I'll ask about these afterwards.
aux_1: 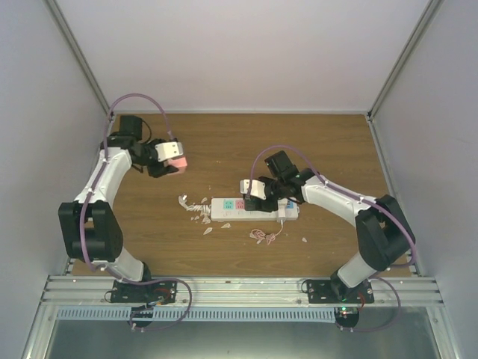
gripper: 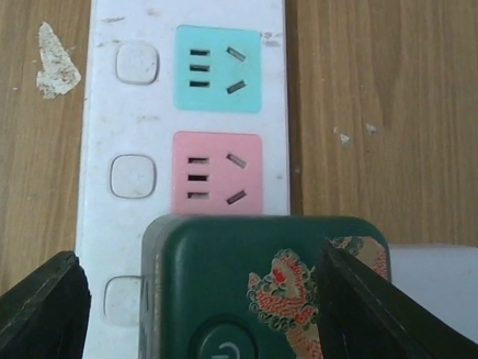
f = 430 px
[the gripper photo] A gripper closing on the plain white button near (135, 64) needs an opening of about 1.6 centimeters.
